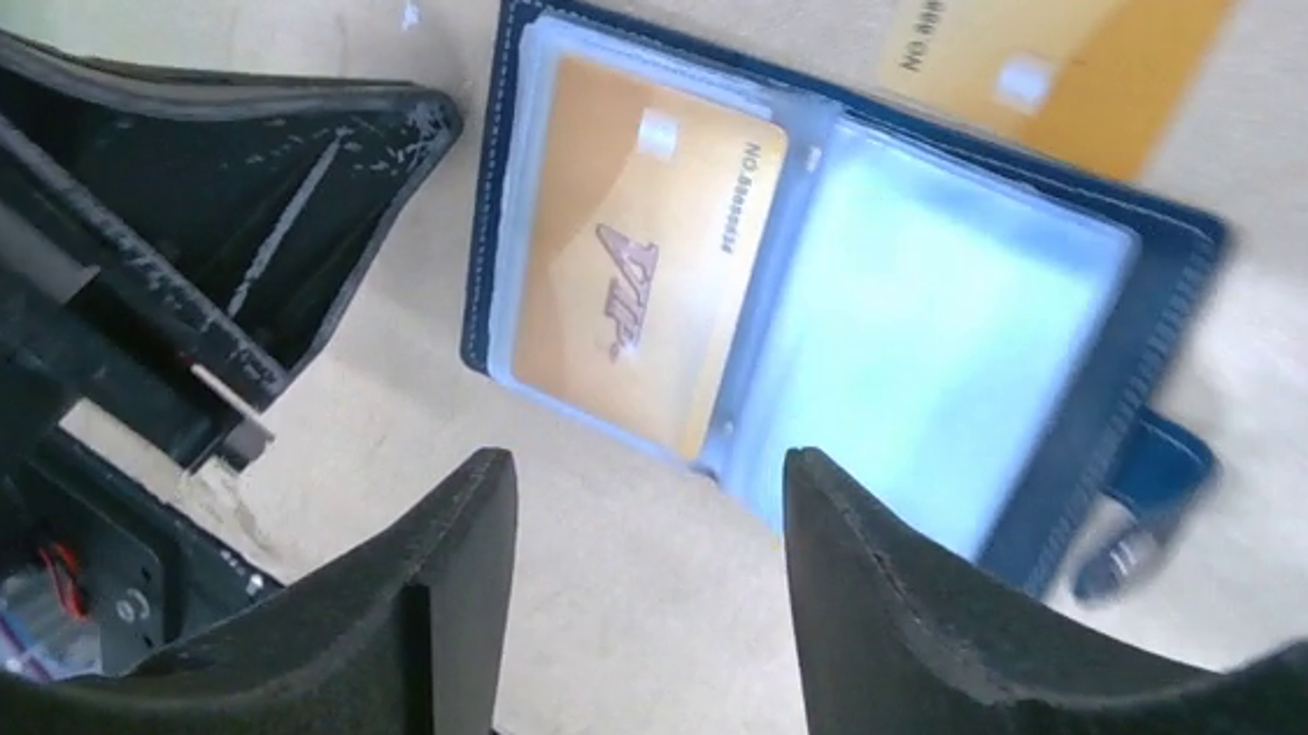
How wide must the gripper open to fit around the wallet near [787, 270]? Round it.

10 cm

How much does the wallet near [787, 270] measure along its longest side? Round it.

17 cm

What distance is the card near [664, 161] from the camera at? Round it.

22 cm

